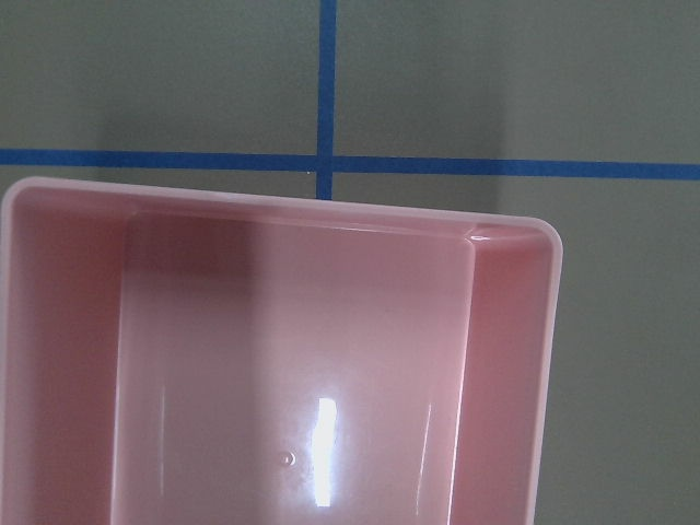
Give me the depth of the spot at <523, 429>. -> About 24.0 cm.
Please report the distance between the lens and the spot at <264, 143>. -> About 31.7 cm.
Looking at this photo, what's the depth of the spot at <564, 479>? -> About 33.5 cm.
